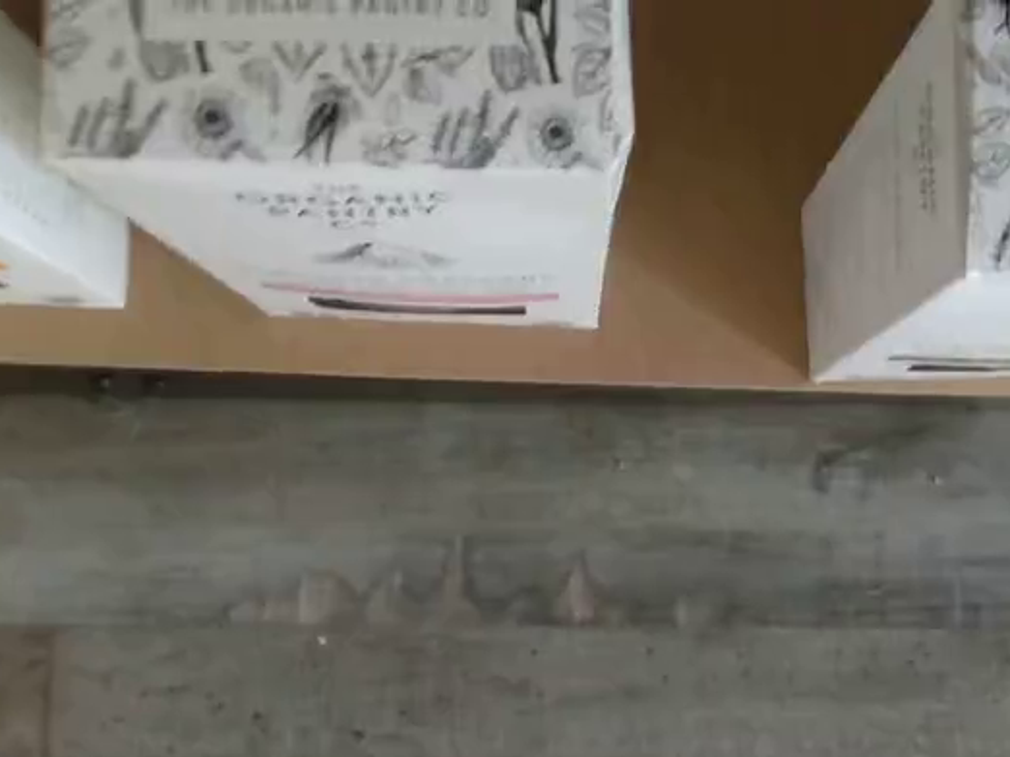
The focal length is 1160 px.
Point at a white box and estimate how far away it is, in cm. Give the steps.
Pixel: (376, 159)
Edge pixels: (59, 163), (625, 163)
Span in pixels = 625 - 59 = 566 px
True span ≈ 11.9 cm
Depth = focal length * true span / span in pixels = 1160 * 11.9 / 566 = 24.4 cm
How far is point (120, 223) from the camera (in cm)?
41.3
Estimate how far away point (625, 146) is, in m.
0.253
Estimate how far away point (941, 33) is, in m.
0.254
